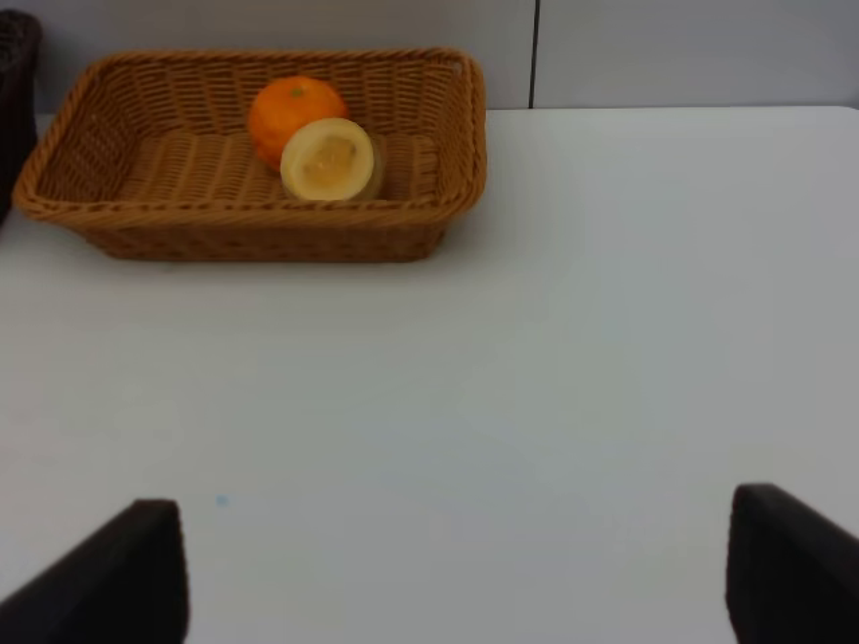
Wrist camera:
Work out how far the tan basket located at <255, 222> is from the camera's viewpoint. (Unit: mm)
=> 472 millimetres.
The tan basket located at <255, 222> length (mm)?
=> 287 millimetres.
